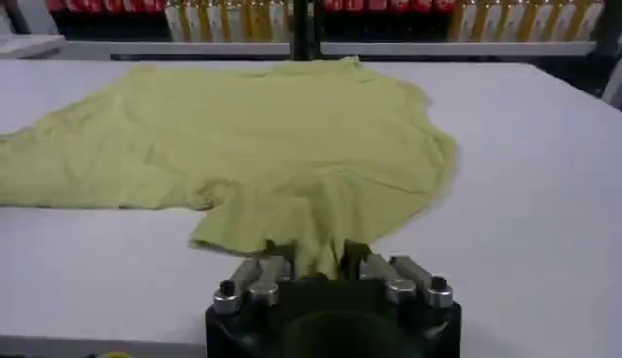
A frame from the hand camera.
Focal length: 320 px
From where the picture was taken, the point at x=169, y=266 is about 8.0 inches away.
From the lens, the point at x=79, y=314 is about 7.0 inches away.
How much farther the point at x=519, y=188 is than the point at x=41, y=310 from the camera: 3.4 inches.
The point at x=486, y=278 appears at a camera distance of 7.7 inches.
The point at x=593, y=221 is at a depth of 9.3 inches.
